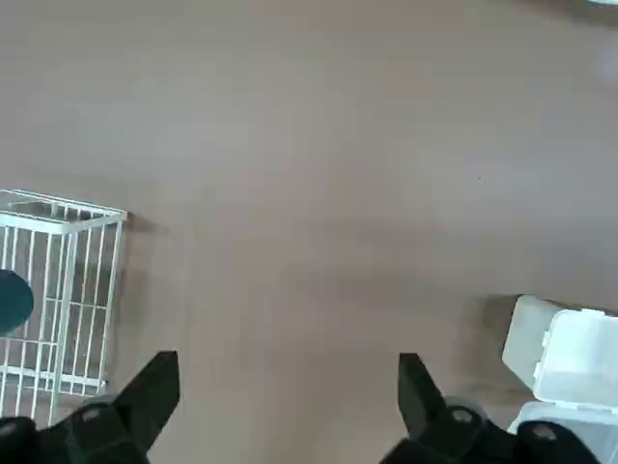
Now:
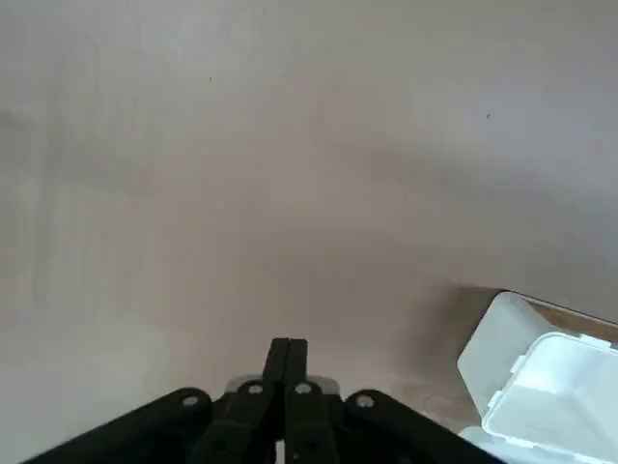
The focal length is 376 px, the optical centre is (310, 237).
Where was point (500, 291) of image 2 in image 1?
[519, 296]
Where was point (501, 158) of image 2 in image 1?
[494, 203]
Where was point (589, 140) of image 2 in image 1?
[547, 182]
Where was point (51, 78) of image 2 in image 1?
[198, 202]
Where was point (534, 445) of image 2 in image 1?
[577, 405]
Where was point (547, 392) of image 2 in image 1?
[577, 372]
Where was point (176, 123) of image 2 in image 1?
[279, 216]
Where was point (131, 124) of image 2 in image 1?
[250, 222]
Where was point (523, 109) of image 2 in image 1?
[500, 170]
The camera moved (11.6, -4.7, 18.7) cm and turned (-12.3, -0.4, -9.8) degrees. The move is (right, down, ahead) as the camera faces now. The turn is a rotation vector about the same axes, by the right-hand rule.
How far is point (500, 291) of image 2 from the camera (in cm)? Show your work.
Match in image 1: (519, 296)
Lens distortion: small
Without the rotation = (519, 296) rotated by (12.3, 0.4, 9.8) degrees = (512, 250)
Disparity in y = 250 − 291 = -41 px
Pixels from centre = 250 − 237 = 13 px
Depth = (focal length × move down − pixels from centre × move ahead) ÷ disparity = (376 × (-4.7) − 13 × 18.7) ÷ (-41) = (-1767.2 − 243.1) ÷ (-41) = -2010.3 ÷ (-41) = 49.0 cm
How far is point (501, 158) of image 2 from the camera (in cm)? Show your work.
Match in image 1: (494, 203)
Lens distortion: small
Without the rotation = (494, 203) rotated by (12.3, 0.4, 9.8) degrees = (514, 153)
Disparity in x = 514 − 501 = 13 px
Pixels from centre = 514 − 310 = 204 px
Depth = (focal length × move right − pixels from centre × move ahead) ÷ disparity = (376 × 11.6 − 204 × 18.7) ÷ 13 = (4361.6 − 3814.8) ÷ 13 = 546.8 ÷ 13 = 42.1 cm
